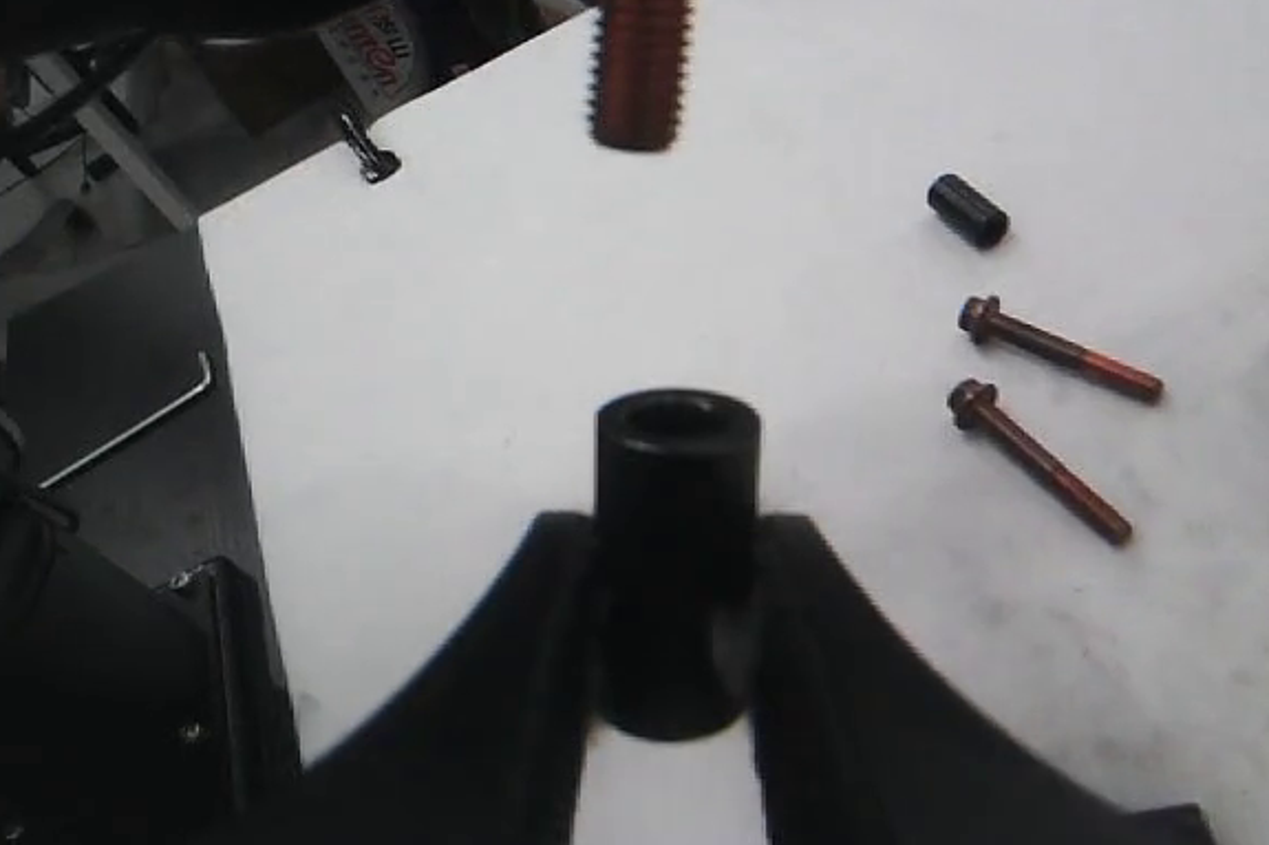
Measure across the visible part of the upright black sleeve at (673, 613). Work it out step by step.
True size ≈ 3.6 cm
Edge pixels: (670, 740), (679, 389)
Apparent size = √((679 - 670)² + (740 - 389)²) = 351 px
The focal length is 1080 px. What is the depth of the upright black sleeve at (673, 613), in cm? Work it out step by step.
Distance from the camera = focal length × true size / apparent size = 1080 × 3.6 / 351 = 11.1 cm
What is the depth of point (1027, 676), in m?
0.334
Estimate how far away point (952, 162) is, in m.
0.492
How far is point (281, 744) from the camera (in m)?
0.399
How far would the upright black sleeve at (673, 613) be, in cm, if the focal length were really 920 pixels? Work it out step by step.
Distance from the camera = focal length × true size / apparent size = 920 × 3.6 / 351 = 9.4 cm
